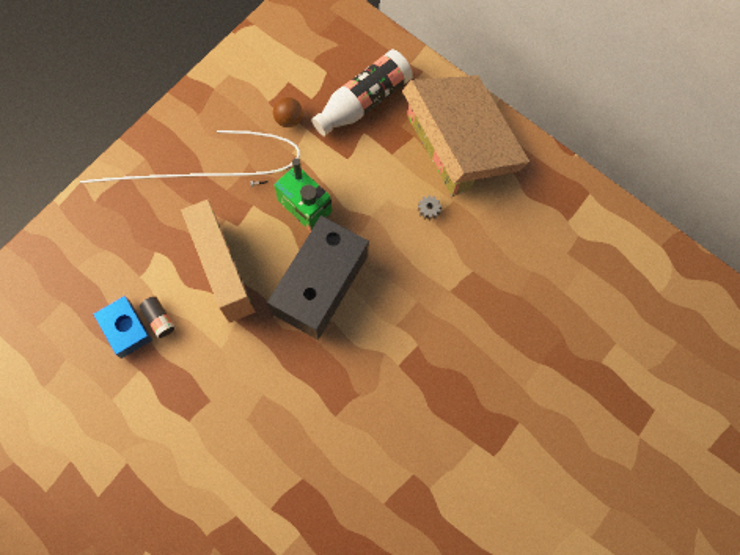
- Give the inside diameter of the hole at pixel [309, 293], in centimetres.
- ~1.7 centimeters
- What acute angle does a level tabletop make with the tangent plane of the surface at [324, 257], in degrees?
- ~0°
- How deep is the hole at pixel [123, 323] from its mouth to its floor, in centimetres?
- ~1.8 centimeters
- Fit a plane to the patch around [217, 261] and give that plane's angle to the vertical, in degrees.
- ~90°
